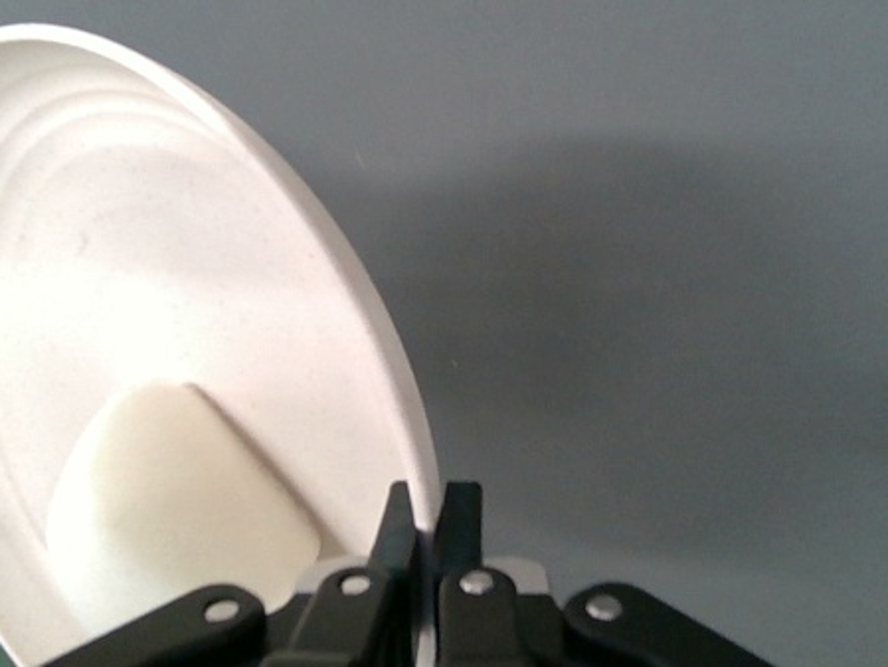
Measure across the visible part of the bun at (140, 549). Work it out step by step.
True size ≈ 6.0 cm
Endpoints: (71, 609), (258, 449)
Apparent size = √((258 - 71)² + (609 - 449)²) = 246 px
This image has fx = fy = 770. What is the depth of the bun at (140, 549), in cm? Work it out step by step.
Distance from the camera = focal length × true size / apparent size = 770 × 6.0 / 246 = 18.8 cm
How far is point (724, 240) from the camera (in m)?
0.340
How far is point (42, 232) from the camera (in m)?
0.199
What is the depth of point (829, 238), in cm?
32.8
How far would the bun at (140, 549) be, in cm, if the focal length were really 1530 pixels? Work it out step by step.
Distance from the camera = focal length × true size / apparent size = 1530 × 6.0 / 246 = 37.3 cm
